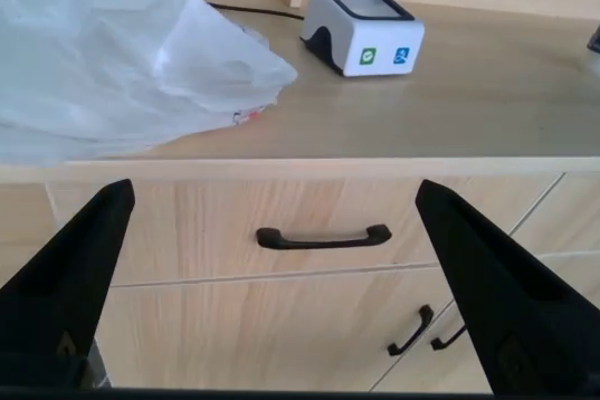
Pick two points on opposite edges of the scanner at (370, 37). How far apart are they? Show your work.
Real size ≈ 12.6 cm
Edges: (301, 37), (422, 37)
Size in the image = 422 - 301 = 121 px
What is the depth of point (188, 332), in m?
0.405
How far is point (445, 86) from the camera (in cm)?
40.1
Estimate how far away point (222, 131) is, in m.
0.280
